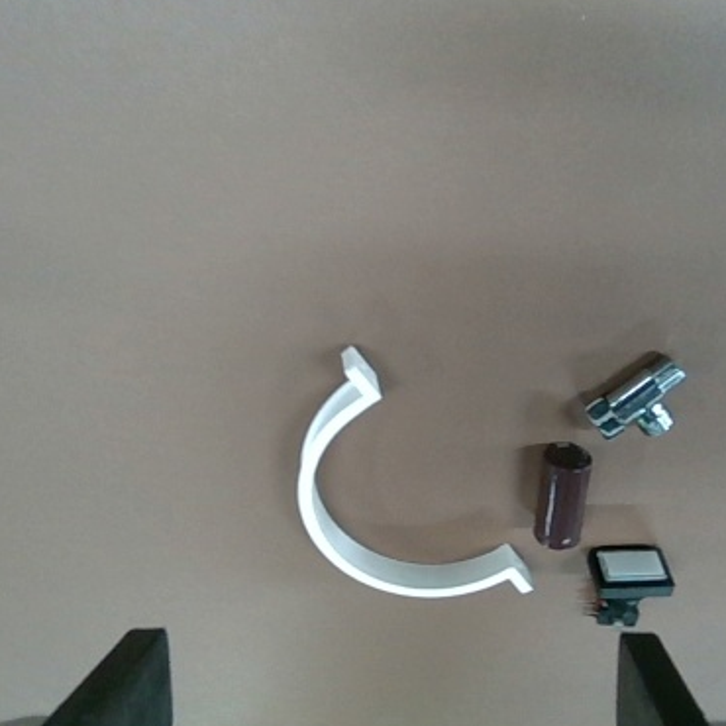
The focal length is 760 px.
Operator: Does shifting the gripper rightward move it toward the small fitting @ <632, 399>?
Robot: Yes.
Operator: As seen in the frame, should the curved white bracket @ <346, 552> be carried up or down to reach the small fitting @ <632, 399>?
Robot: Up.
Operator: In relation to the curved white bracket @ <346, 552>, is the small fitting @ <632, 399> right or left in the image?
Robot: Right.
